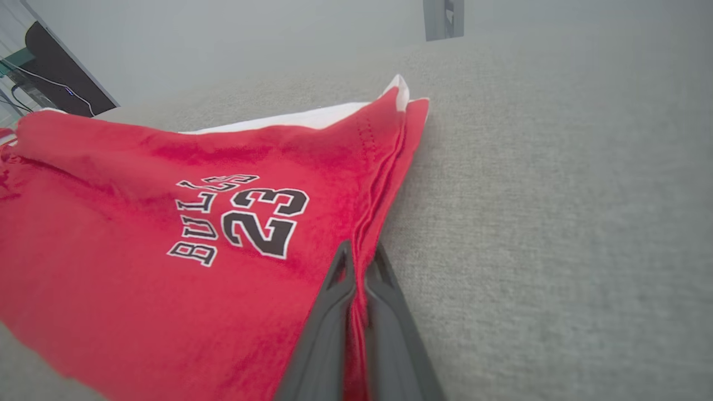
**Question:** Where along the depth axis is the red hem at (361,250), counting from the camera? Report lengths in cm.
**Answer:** 9.1

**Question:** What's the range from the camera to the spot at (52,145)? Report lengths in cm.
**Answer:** 16.9

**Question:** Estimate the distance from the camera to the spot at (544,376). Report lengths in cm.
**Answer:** 6.9

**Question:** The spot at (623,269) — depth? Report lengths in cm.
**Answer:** 7.8

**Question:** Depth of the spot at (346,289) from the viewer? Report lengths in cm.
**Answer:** 7.6

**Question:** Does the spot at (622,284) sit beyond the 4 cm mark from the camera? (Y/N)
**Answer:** Y

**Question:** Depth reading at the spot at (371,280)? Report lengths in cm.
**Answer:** 8.0

